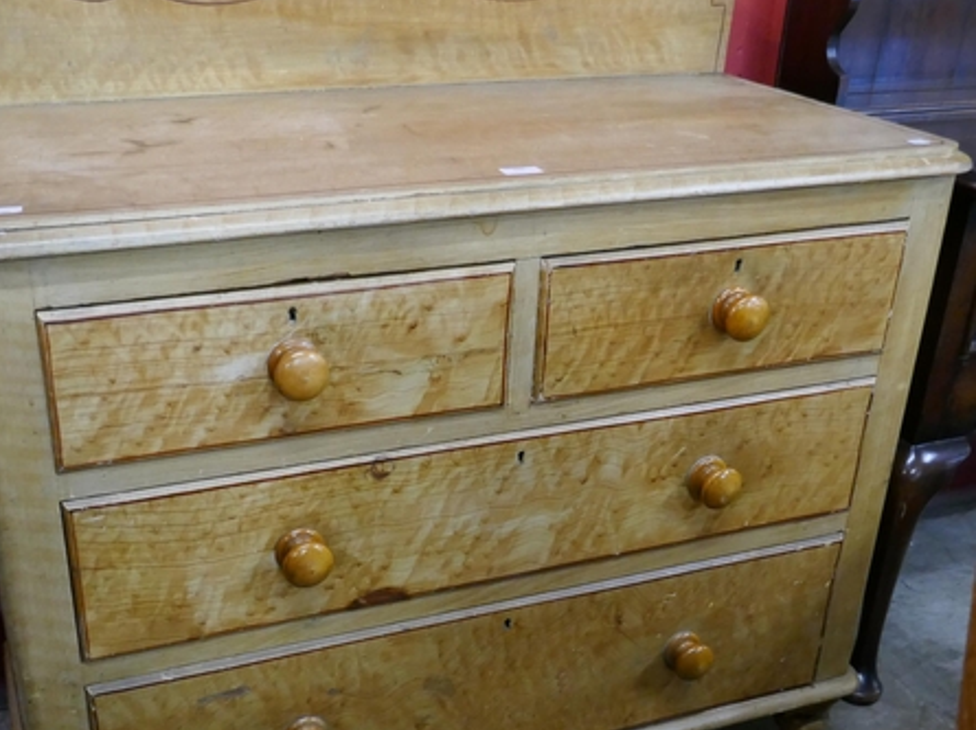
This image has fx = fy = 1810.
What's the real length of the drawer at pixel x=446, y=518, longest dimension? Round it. 0.8 m
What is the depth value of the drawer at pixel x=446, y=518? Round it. 1.9 m
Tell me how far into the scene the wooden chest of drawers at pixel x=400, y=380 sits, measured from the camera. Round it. 1.8 m
